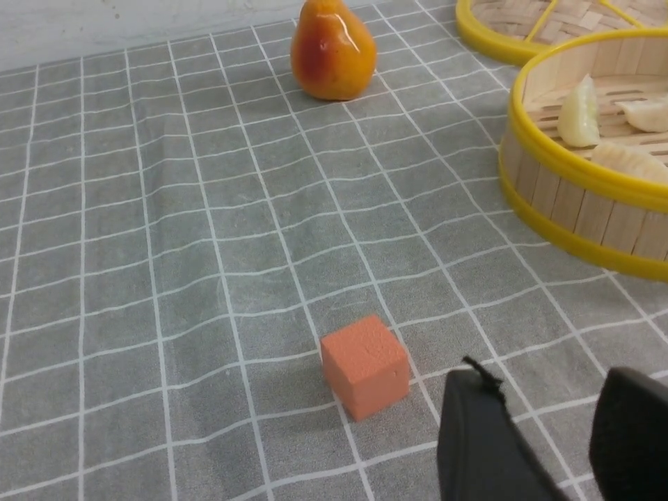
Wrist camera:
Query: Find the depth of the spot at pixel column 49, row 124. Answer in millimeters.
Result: Close to 622 millimeters.
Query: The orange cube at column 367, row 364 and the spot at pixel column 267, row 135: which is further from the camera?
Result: The spot at pixel column 267, row 135 is farther.
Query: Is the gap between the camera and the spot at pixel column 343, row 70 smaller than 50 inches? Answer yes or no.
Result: Yes.
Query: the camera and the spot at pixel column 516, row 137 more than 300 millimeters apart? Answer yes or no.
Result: Yes.
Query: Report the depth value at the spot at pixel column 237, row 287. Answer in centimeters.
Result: The camera is 42.9 centimeters from the spot at pixel column 237, row 287.
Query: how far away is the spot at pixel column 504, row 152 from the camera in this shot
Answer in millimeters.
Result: Somewhere near 477 millimeters.
